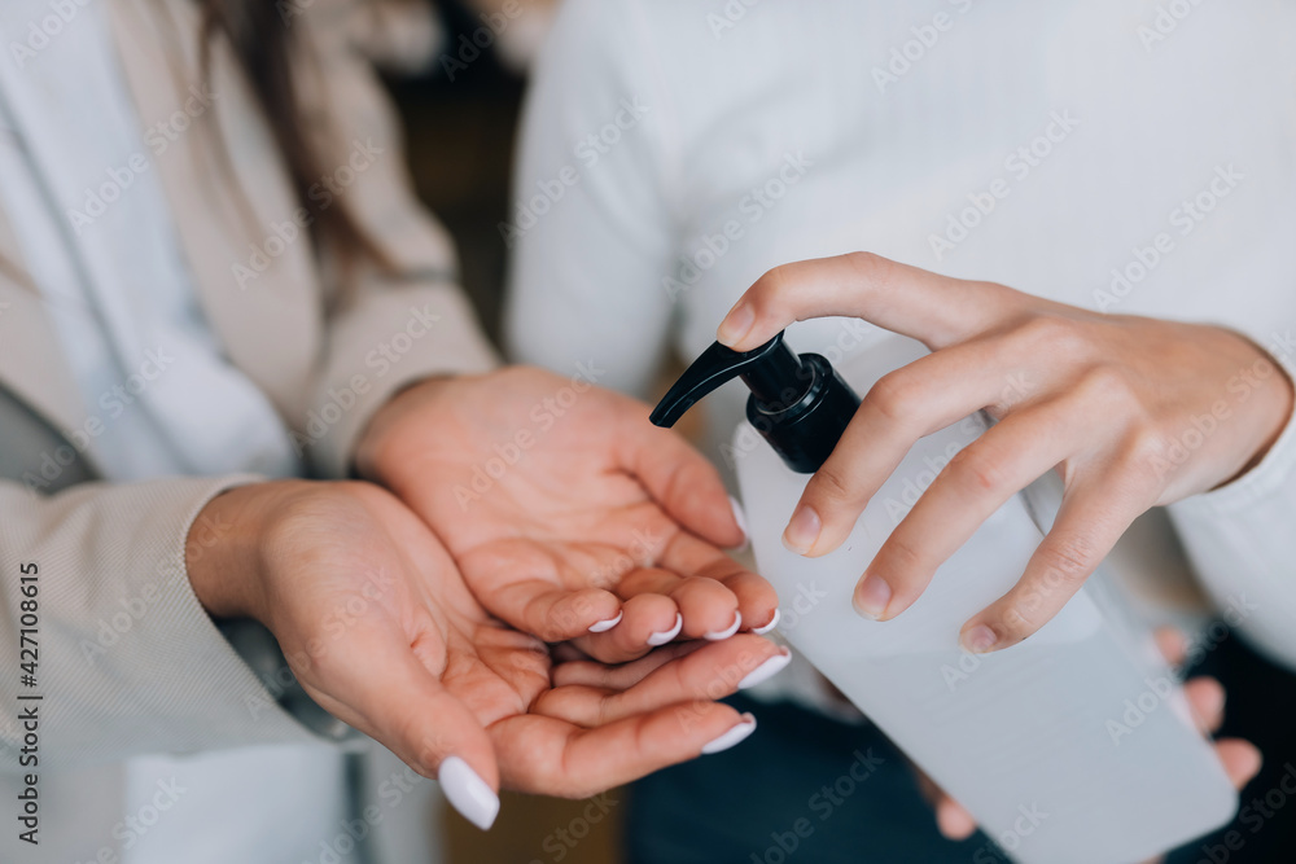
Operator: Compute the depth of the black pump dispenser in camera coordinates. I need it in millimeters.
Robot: 279
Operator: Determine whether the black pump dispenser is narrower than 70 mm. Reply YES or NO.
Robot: YES.
